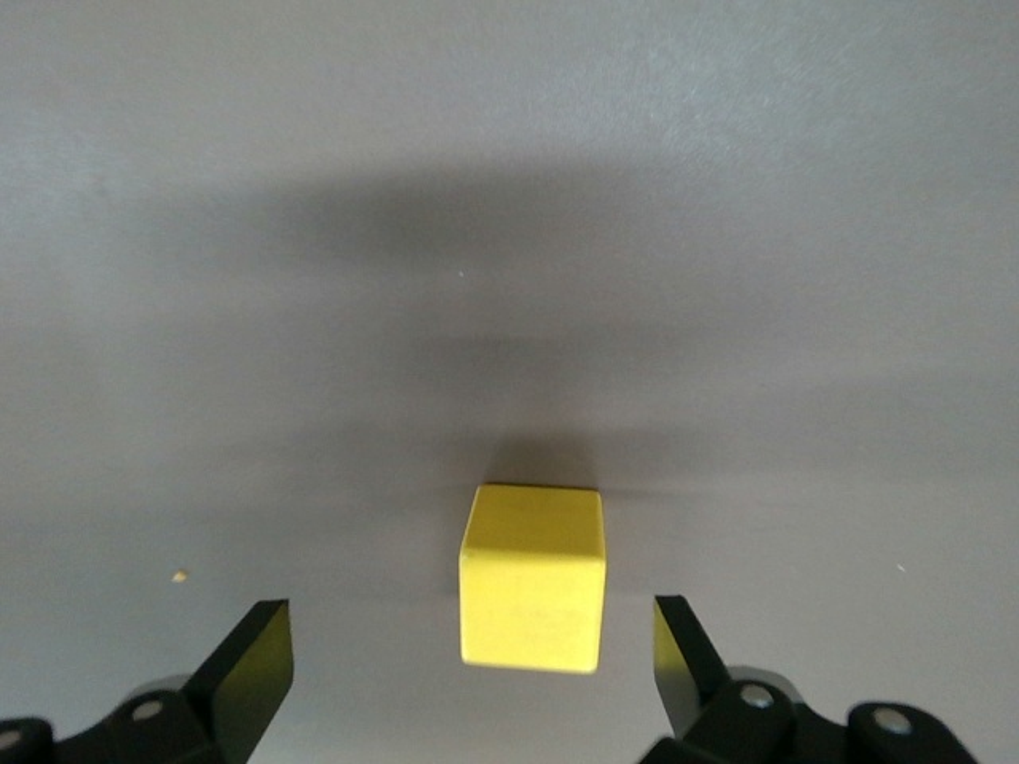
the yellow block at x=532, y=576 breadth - 5.0 centimeters
